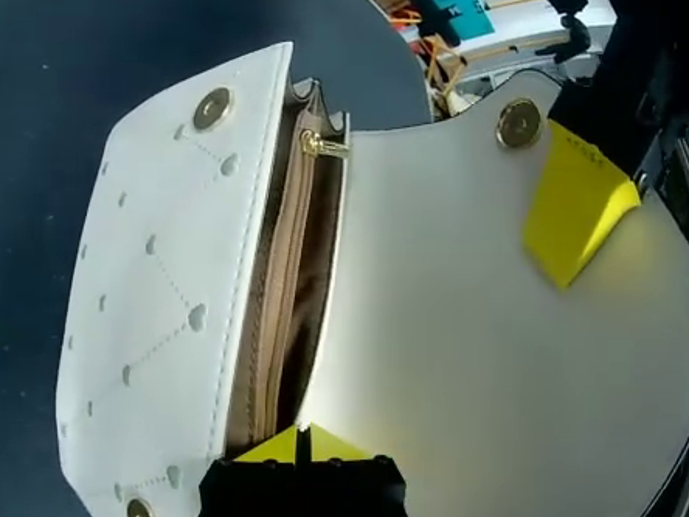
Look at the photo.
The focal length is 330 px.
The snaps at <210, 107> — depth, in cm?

11.8

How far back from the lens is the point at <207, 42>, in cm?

21.3

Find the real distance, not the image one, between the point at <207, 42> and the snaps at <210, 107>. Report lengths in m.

0.161

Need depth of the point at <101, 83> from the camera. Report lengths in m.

0.147

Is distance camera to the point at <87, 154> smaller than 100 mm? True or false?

false

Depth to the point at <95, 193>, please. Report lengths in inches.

5.5

